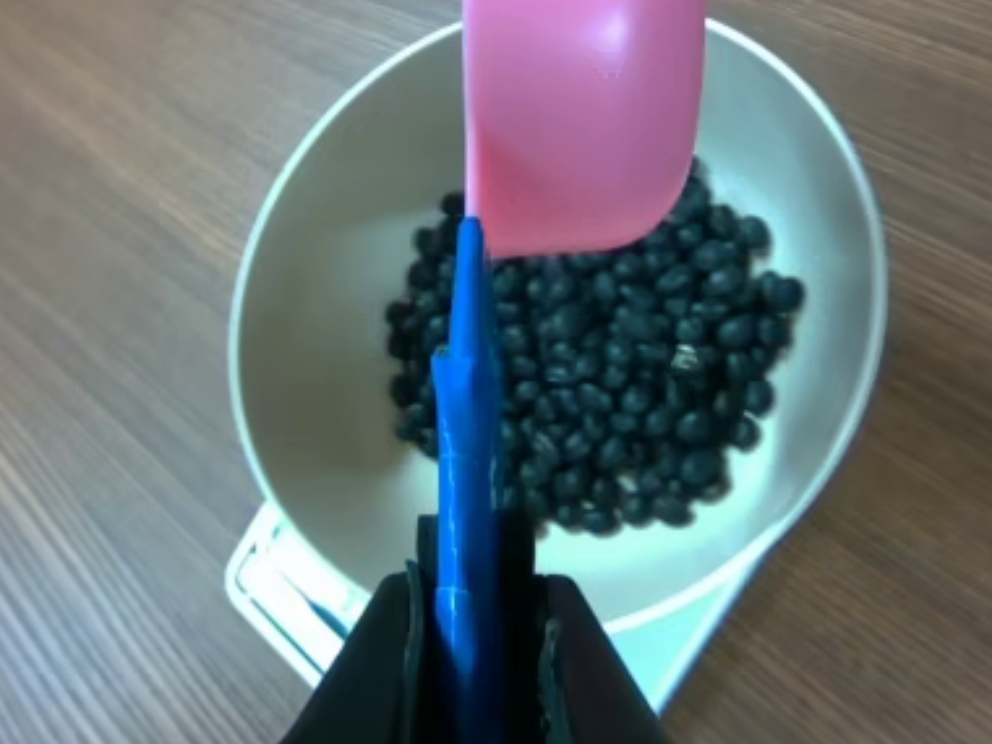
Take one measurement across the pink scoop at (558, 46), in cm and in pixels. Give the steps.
True span ≈ 3.5 cm
Endpoints: (465, 46), (703, 46)
Span in the image = 703 - 465 = 238 px
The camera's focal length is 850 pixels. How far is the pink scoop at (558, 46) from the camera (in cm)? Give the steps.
Depth = focal length * true span / span in the image = 850 * 3.5 / 238 = 12.5 cm
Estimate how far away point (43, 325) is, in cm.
41.6
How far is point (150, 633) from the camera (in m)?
0.339
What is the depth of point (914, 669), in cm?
24.1
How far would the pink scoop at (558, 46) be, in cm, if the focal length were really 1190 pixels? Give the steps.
Depth = focal length * true span / span in the image = 1190 * 3.5 / 238 = 17.5 cm
